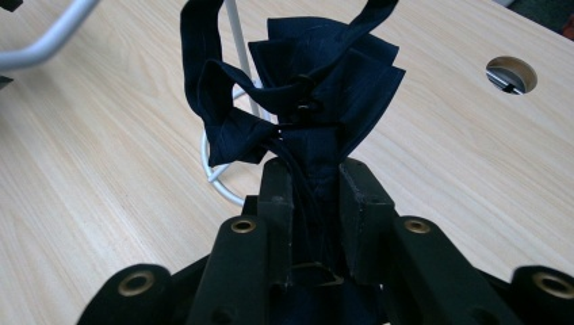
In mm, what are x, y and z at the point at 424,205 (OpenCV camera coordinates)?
(120, 38, 256)

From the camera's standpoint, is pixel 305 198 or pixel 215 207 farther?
pixel 215 207

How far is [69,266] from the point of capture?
24.8 centimetres

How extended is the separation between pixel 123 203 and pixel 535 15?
1.539 metres

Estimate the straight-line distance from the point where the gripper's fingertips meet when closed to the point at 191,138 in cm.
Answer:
20.7

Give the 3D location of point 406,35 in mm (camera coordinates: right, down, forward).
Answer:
(135, -142, 329)

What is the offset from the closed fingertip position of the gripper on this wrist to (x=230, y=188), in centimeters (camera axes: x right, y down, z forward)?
(-5.9, 1.8, 15.6)

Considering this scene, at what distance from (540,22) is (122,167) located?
1512 mm

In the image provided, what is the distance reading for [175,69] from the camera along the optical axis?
1.064 feet

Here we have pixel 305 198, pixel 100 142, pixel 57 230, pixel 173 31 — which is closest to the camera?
pixel 305 198

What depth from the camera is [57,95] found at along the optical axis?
12.60 inches

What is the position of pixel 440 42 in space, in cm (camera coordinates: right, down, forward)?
(17.0, -13.2, 32.3)

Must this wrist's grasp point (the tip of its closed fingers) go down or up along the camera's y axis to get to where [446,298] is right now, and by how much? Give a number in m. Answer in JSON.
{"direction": "down", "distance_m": 0.016}

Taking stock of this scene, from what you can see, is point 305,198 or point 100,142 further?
point 100,142

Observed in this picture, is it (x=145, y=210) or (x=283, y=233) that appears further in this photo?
(x=145, y=210)

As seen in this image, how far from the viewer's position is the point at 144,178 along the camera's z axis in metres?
0.276

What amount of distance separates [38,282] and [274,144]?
271 millimetres

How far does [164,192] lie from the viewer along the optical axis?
0.884 ft

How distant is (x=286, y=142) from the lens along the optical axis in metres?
0.097

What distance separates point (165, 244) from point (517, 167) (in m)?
0.321

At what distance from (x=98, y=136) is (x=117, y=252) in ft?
0.403

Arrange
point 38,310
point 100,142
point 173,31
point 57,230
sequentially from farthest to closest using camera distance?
point 173,31
point 100,142
point 57,230
point 38,310

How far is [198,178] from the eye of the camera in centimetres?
27.3

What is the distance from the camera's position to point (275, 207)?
0.247 feet

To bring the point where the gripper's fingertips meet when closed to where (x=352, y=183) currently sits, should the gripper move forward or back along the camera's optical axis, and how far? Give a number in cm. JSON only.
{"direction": "back", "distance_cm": 2.8}

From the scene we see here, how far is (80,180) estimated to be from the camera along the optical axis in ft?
0.912

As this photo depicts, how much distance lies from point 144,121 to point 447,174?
29.8 cm
